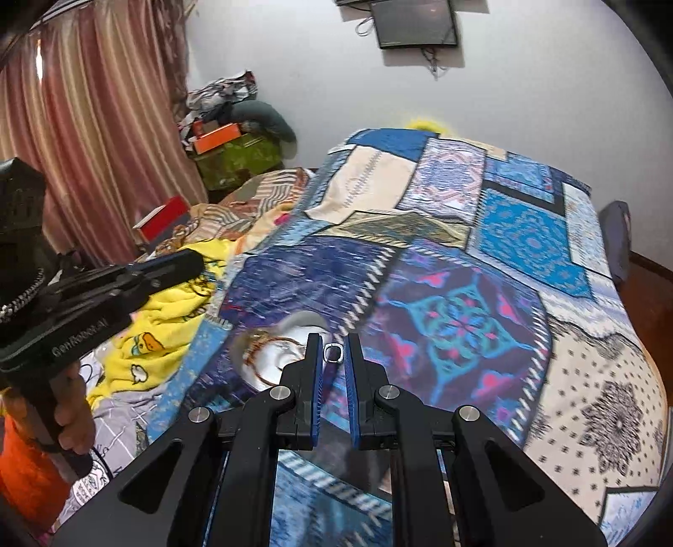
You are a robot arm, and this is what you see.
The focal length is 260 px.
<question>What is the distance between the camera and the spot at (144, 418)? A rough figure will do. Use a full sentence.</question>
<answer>The spot at (144, 418) lies at roughly 0.34 m from the camera.</answer>
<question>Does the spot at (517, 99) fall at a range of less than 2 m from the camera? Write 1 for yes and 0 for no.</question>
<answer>1</answer>
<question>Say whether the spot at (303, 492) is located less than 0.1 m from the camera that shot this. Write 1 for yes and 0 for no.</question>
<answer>0</answer>
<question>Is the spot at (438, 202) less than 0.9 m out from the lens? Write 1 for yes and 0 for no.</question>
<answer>1</answer>
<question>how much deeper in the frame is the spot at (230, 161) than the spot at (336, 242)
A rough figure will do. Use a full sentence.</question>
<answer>Subtracting the depth of the spot at (336, 242) from that of the spot at (230, 161) gives 1.03 m.</answer>
